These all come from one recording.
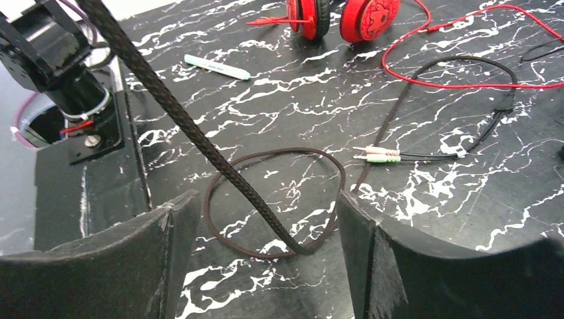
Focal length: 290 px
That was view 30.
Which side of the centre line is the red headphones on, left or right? right
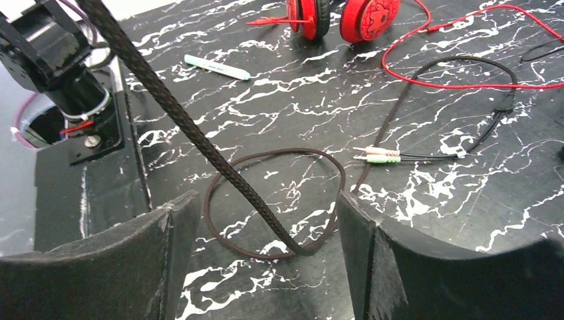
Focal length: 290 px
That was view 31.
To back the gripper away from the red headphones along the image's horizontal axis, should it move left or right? left
